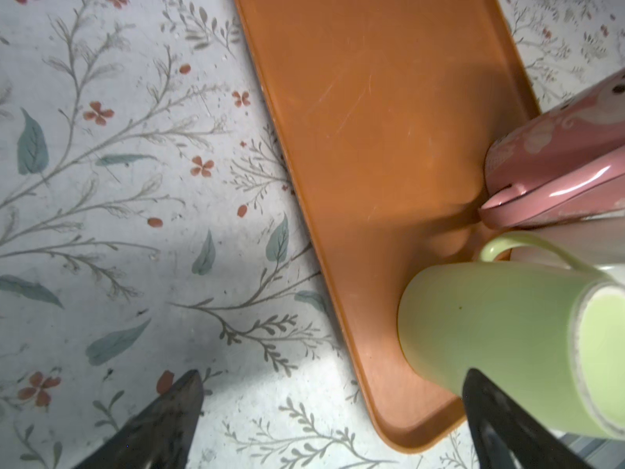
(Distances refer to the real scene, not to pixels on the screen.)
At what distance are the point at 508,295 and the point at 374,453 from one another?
0.130m

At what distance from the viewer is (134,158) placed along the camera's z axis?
0.167 meters

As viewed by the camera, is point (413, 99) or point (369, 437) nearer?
point (369, 437)

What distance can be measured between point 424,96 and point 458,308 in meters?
0.177

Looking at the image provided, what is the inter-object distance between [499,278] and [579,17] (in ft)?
1.413

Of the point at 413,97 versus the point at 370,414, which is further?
the point at 413,97

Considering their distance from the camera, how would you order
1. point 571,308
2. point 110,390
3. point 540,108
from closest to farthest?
1. point 571,308
2. point 110,390
3. point 540,108

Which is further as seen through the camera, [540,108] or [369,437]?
[540,108]

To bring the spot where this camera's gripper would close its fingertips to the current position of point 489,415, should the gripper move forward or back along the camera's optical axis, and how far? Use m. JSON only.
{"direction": "back", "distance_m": 0.019}

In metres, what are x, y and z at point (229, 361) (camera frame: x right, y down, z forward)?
(-0.048, 0.071, 0.161)

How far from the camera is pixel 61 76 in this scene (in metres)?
0.165

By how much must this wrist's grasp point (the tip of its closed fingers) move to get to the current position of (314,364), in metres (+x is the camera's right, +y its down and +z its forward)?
(-0.005, 0.028, 0.078)

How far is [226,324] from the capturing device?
0.164 metres

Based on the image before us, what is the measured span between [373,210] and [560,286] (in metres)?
0.116

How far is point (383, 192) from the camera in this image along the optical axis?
201mm

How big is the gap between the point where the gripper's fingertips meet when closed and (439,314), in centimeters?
8.9

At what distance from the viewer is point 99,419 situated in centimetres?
14.3

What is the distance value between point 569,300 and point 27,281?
255 mm

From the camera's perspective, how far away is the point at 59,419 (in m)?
0.140

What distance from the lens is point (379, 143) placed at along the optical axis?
20.7 cm

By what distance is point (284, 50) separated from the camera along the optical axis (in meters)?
0.200

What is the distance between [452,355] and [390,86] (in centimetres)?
19.7

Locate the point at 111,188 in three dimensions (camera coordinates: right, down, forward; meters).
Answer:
(-0.115, -0.025, 0.162)

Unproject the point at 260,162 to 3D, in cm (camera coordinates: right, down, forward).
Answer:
(-3.5, -4.6, 18.5)

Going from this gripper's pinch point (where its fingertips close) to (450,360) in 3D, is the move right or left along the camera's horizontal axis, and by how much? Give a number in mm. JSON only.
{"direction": "right", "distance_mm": 71}

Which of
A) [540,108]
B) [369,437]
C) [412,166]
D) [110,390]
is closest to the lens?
[110,390]

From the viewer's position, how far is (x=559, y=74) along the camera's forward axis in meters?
0.291
